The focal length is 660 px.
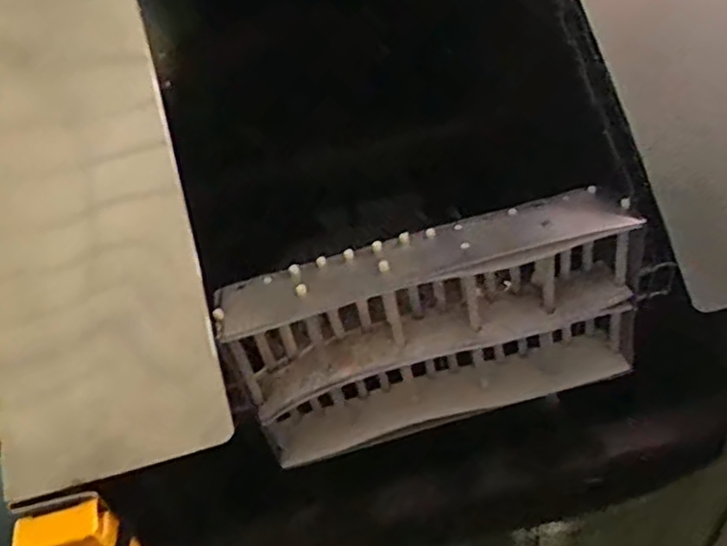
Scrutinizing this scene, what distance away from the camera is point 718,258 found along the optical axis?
599 millimetres

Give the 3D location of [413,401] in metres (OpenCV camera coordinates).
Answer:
(0.058, 0.150, 0.769)

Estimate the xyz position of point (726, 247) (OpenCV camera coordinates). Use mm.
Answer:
(333, -23, 603)

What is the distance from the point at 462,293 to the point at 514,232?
111mm

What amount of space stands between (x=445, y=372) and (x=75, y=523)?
424mm

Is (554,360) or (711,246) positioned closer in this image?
(711,246)

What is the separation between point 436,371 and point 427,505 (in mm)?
213

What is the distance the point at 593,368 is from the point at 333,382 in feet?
1.03

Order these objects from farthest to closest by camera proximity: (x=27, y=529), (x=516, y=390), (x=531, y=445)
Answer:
(x=531, y=445)
(x=516, y=390)
(x=27, y=529)

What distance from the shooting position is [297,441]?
764 mm

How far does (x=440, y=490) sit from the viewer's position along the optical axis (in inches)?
34.50

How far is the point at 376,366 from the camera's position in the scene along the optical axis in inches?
26.34

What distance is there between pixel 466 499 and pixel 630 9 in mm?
812

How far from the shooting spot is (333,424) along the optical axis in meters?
0.78

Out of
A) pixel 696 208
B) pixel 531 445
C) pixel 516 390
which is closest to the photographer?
pixel 696 208

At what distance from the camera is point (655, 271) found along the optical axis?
71.0 centimetres

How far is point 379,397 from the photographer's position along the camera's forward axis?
78.5 centimetres

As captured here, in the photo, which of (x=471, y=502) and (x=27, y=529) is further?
(x=471, y=502)

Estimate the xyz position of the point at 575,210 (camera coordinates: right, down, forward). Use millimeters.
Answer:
(209, -62, 648)

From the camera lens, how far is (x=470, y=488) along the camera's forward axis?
869 mm

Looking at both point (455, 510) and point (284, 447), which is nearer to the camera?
point (284, 447)

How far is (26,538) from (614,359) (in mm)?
623

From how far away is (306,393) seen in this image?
0.68 m
